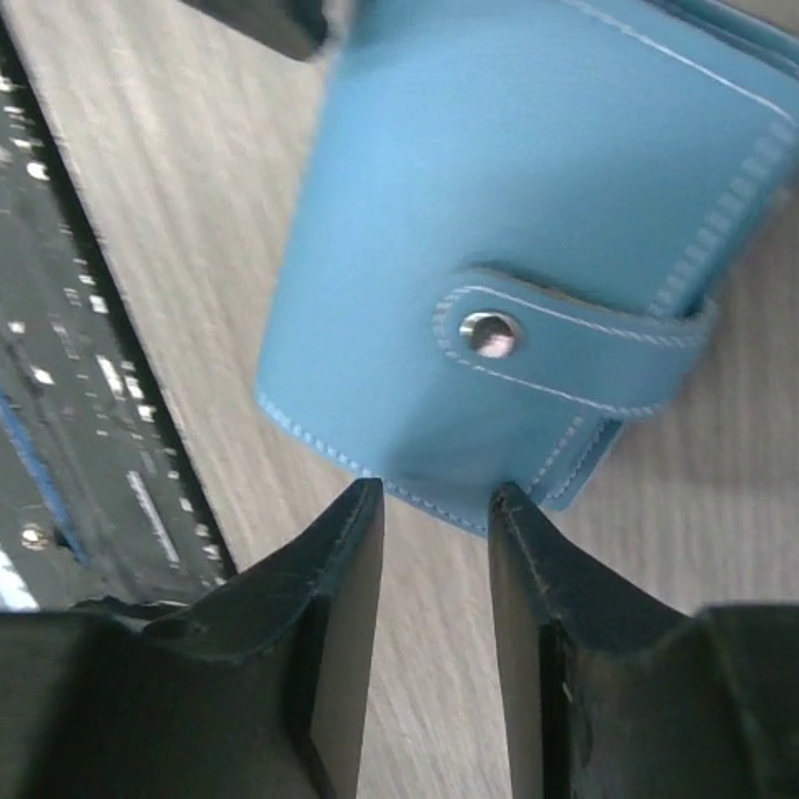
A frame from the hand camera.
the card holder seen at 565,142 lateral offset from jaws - Right by 21 millimeters.
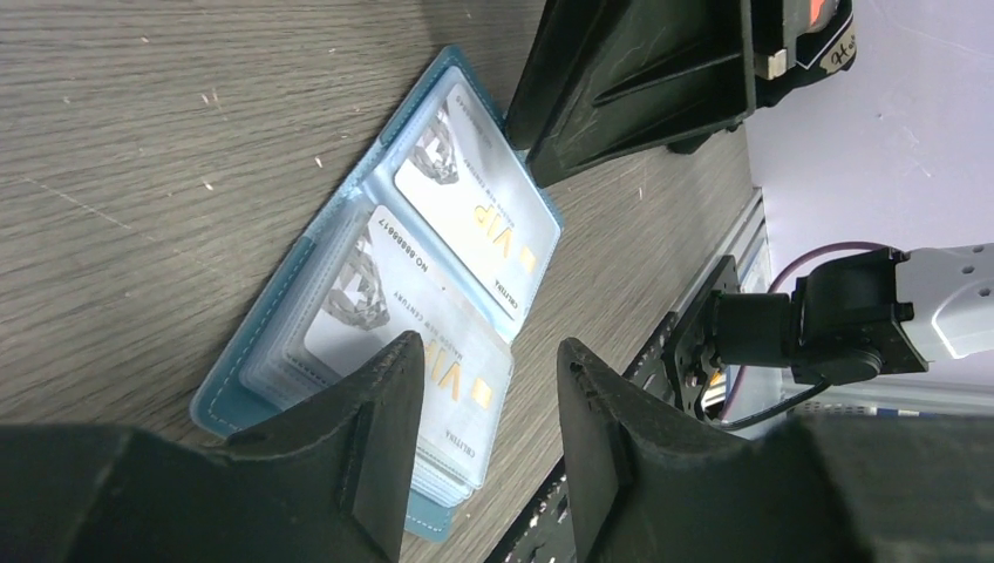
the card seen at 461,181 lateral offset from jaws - Left by 11 millimeters.
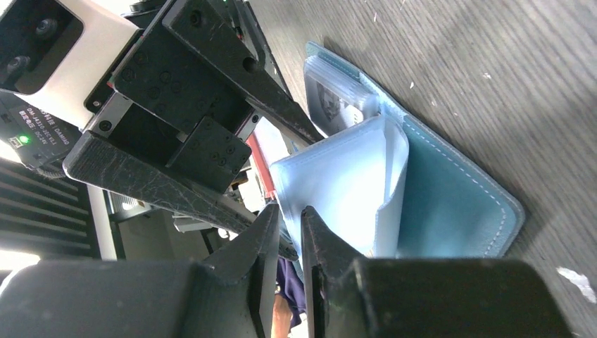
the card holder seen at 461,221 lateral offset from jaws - Right by 66 millimeters.
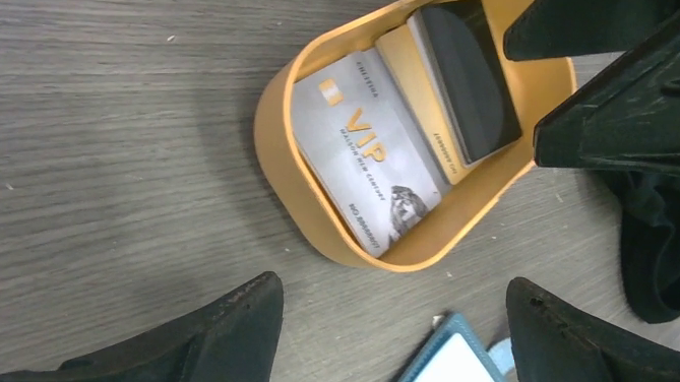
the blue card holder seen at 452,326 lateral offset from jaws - Right by 32 millimeters.
